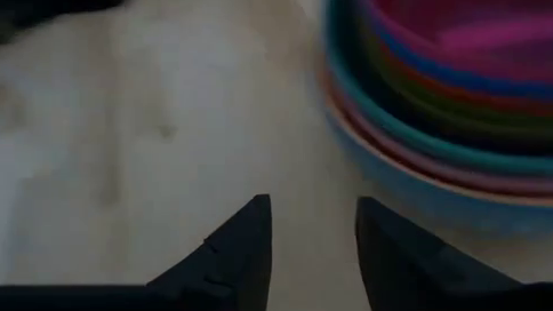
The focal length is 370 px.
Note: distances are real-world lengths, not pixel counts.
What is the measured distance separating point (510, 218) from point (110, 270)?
208 mm

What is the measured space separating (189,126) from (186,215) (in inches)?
2.90

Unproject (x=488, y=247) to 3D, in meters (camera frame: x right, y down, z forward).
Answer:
(0.102, 0.044, 0.178)

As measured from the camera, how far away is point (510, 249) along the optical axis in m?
0.18

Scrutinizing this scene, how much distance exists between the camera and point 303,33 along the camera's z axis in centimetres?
30.1

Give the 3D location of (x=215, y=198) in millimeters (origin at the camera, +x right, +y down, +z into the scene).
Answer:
(-38, 27, 230)

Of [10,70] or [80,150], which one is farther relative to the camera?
[10,70]

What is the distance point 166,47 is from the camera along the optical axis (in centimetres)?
34.3

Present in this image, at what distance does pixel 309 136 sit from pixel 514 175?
0.423 feet

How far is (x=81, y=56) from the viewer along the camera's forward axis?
377 millimetres

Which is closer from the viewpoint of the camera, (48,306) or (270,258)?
(48,306)

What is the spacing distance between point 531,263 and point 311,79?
0.17 m

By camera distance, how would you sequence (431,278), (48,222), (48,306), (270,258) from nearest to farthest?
(48,306) → (431,278) → (270,258) → (48,222)

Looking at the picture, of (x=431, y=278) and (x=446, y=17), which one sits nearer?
(x=431, y=278)

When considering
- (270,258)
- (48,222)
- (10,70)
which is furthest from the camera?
(10,70)

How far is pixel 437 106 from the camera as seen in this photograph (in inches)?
5.52

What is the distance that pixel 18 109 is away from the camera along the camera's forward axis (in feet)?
1.16

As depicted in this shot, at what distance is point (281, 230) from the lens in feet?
0.68

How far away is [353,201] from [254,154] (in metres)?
0.07

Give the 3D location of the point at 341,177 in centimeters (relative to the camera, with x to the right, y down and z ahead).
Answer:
(3.8, 1.3, 21.8)

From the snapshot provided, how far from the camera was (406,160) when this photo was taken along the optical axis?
0.15 m

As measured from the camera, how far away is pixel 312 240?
0.20 metres

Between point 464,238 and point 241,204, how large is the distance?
122 mm
